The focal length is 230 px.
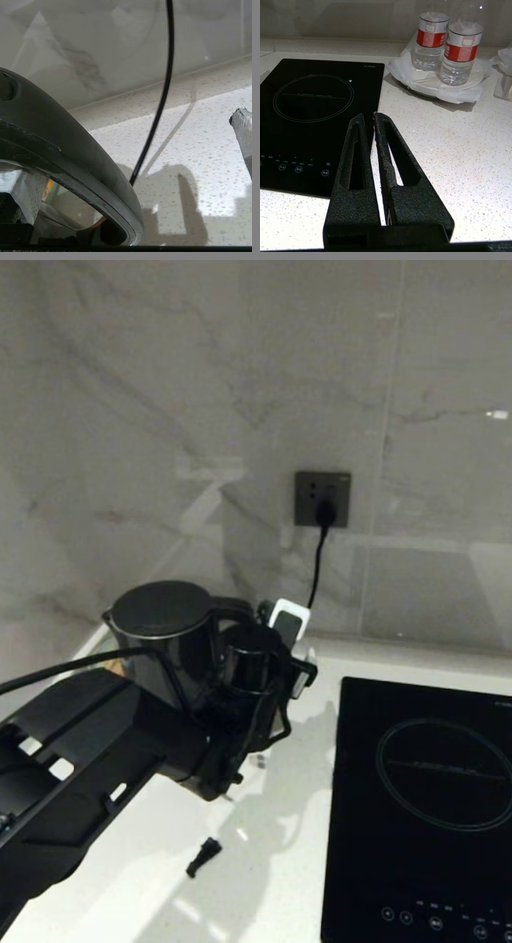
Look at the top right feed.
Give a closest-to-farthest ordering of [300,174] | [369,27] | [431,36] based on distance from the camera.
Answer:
1. [300,174]
2. [431,36]
3. [369,27]

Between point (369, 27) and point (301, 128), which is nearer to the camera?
point (301, 128)

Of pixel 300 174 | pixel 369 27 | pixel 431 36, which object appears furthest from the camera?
pixel 369 27

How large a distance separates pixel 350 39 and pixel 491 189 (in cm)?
53.6

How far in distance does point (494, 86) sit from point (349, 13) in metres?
0.425

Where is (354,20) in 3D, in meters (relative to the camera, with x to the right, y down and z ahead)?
(-0.088, -0.299, 0.635)

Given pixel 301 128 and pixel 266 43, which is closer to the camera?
pixel 301 128

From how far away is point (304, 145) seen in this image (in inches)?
16.06

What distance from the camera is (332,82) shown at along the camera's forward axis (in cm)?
56.7

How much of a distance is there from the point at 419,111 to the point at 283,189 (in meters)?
0.315

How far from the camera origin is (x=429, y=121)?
1.589 ft

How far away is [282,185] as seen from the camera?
34.5 centimetres

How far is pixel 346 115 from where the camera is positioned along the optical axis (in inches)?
18.82

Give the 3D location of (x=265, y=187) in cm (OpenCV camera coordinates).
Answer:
(-19.3, 9.9, 33.9)

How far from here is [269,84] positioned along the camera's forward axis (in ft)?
1.806

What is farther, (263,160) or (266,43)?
(266,43)

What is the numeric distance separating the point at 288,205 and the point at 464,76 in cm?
43.6

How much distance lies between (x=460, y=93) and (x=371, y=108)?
0.604ft

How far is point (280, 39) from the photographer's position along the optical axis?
68.2 centimetres

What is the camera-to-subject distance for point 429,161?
1.345 ft

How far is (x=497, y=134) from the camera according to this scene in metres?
0.471

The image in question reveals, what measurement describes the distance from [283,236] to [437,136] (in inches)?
12.42

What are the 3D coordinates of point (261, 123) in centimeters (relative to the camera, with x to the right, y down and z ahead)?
(-26.1, -0.5, 44.4)
